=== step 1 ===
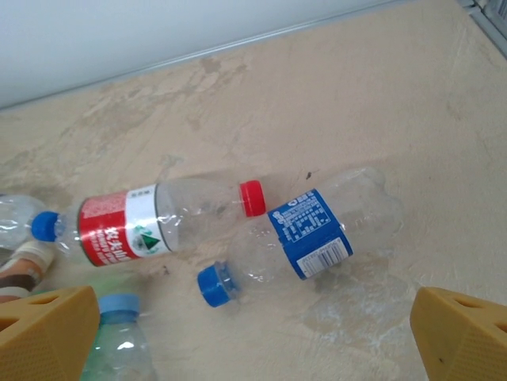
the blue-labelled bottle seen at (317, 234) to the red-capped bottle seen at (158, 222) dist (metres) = 0.125
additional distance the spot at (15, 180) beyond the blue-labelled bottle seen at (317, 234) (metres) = 0.214
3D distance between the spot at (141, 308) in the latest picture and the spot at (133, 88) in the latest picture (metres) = 0.338
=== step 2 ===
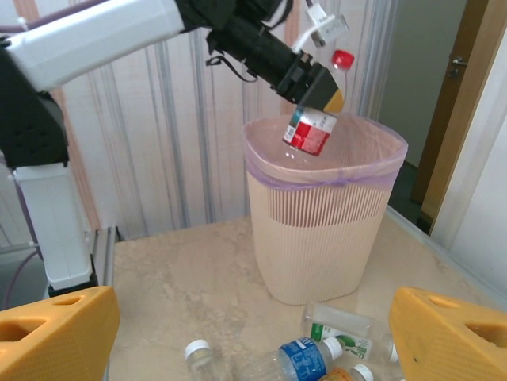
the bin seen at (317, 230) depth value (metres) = 0.491
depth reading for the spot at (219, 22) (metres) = 0.374
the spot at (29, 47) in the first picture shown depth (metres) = 0.552
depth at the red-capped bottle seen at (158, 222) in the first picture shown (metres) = 0.250
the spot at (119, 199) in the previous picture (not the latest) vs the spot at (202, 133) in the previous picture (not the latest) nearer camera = spot at (119, 199) in the previous picture (not the latest)
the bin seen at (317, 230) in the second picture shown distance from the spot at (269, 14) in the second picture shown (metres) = 0.316
